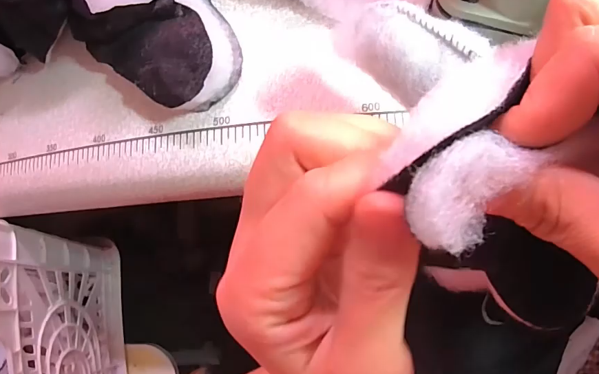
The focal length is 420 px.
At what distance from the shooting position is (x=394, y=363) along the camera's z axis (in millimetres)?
107

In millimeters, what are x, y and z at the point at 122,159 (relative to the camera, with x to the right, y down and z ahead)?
(-131, -21, 292)

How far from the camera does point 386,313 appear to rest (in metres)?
0.10

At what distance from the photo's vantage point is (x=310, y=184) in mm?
102

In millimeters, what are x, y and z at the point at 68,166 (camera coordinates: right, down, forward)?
(-184, -17, 298)

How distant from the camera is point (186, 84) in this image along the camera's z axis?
26.1 centimetres

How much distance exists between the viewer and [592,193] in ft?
0.27

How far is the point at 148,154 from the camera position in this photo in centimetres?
29.0

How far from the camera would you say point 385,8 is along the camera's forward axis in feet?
0.62

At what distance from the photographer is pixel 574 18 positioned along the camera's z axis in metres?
0.08

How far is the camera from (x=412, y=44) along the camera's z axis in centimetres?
17.8

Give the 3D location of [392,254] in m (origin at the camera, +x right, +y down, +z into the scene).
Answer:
(0.022, 0.016, 0.099)
